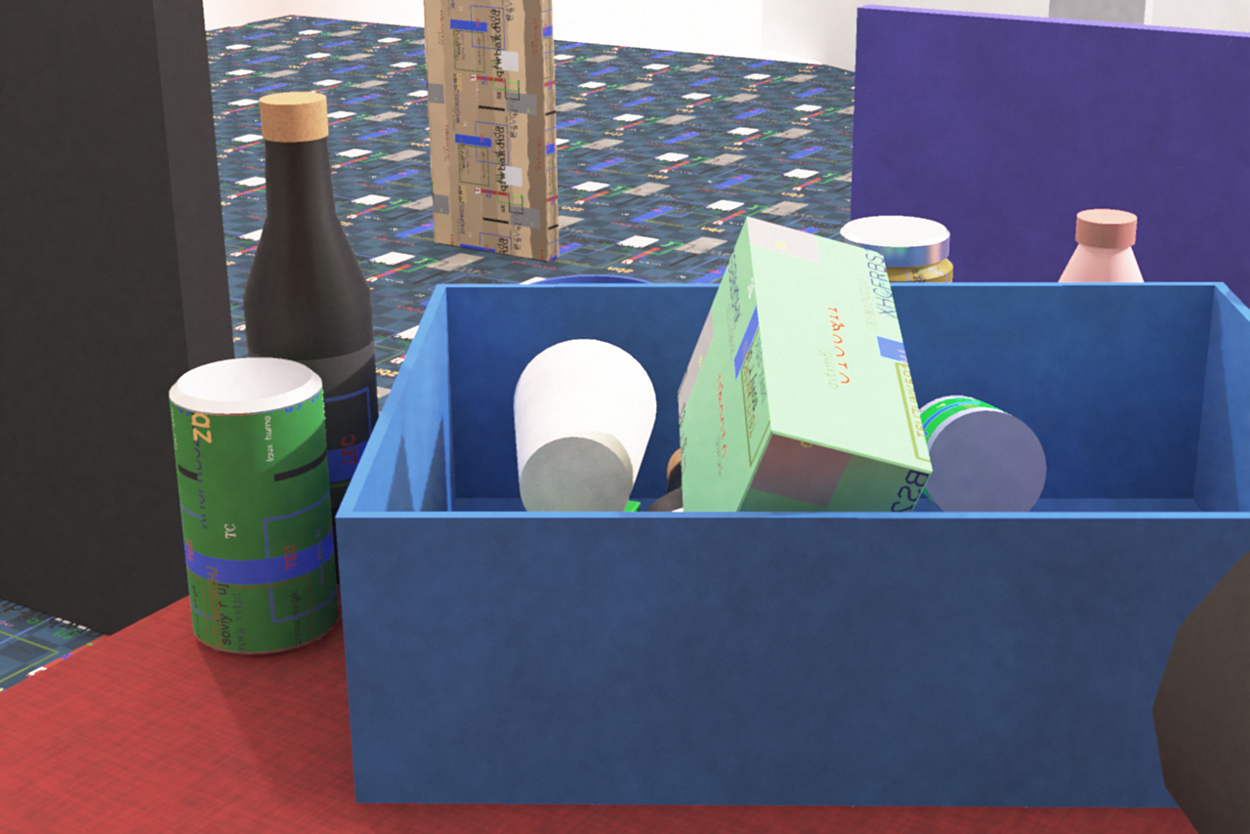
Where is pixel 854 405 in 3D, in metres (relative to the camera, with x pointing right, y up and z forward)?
(0.086, 0.004, 0.703)

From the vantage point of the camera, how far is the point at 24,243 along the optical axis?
2.090m

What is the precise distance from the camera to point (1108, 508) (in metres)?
0.972

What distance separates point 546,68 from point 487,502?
2.725m

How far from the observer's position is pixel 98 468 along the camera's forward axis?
84.22 inches

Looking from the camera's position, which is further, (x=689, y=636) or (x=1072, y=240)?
(x=1072, y=240)

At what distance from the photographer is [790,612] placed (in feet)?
2.251

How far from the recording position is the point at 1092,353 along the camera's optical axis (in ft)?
3.138

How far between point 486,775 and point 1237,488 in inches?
16.16

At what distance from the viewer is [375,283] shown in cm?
362.2

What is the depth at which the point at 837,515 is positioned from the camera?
67.5cm

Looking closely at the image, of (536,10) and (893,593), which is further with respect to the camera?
(536,10)

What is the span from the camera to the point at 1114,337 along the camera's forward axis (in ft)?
3.127

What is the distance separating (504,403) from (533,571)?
0.985 ft

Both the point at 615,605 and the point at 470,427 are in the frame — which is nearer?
the point at 615,605

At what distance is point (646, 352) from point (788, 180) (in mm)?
3496

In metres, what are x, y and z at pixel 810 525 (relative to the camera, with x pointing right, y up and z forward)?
(0.067, -0.039, 0.674)
